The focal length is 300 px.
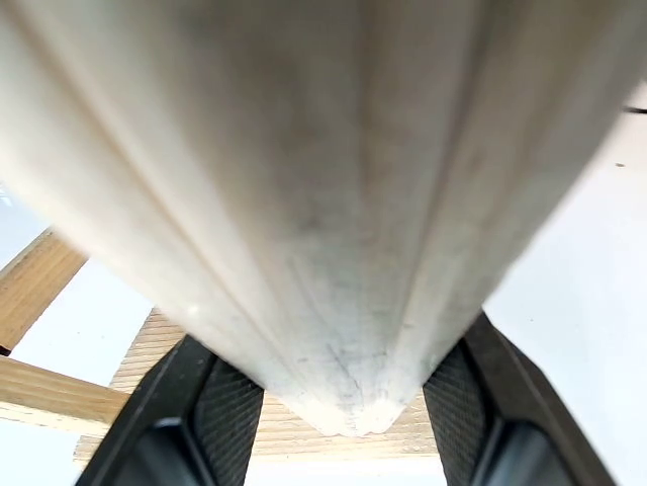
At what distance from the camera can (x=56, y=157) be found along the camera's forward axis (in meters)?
0.037

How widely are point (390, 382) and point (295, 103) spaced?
0.062m

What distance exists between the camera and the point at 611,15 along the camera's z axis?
3.2 cm

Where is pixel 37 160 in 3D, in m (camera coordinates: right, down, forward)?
(-0.037, -0.013, 0.038)

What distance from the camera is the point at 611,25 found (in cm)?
3.3

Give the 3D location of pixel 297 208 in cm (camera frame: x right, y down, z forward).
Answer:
(-0.5, -0.7, 4.1)

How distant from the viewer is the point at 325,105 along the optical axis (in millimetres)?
33

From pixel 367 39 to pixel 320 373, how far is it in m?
0.059

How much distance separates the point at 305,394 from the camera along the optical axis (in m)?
0.076

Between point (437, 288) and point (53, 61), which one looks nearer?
point (53, 61)

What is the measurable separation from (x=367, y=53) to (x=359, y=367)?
56 millimetres

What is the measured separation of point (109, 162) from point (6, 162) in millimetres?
13

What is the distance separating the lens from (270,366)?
0.215ft

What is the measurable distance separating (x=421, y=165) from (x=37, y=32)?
4.5 cm

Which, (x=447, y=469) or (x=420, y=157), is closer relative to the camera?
(x=420, y=157)

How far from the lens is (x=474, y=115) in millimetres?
35

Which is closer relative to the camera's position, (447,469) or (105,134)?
(105,134)

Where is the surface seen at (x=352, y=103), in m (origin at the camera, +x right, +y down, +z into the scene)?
(0.002, -0.017, 0.033)

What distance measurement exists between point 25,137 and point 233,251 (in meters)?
0.027

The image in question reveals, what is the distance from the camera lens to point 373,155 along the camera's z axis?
0.120ft

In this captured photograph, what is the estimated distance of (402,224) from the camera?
0.141 ft
